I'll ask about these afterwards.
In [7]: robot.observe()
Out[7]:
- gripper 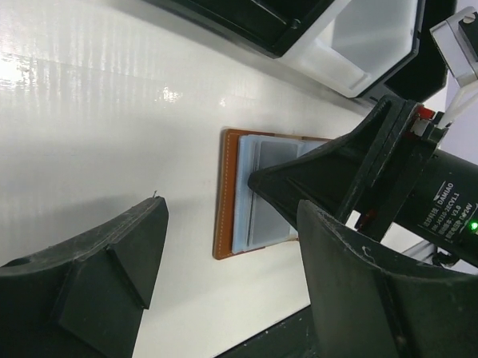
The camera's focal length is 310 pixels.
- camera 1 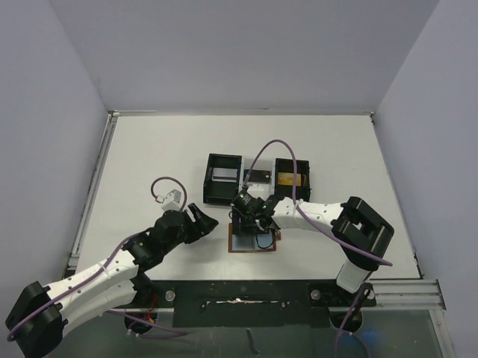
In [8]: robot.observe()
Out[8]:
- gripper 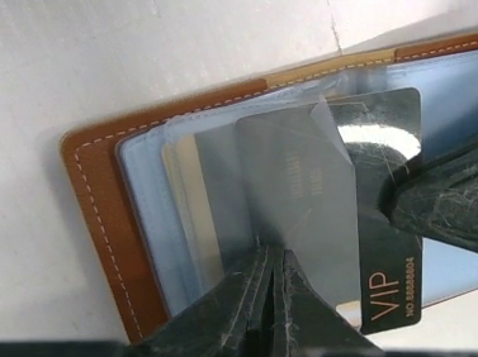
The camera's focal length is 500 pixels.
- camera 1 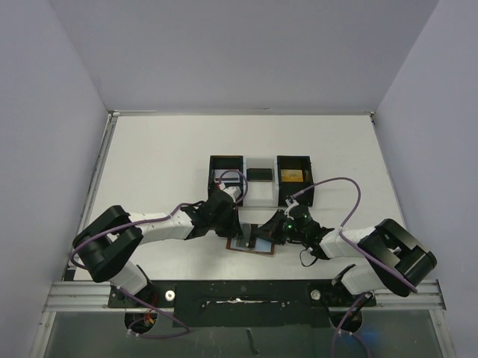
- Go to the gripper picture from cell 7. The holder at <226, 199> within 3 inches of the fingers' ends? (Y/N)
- N.
